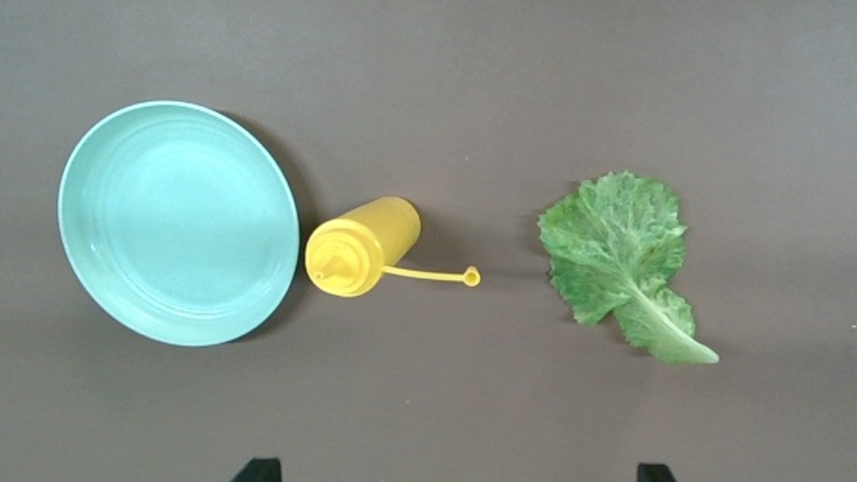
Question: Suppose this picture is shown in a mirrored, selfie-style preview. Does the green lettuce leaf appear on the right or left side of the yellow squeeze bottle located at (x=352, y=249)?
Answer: left

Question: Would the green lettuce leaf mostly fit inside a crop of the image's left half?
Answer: no

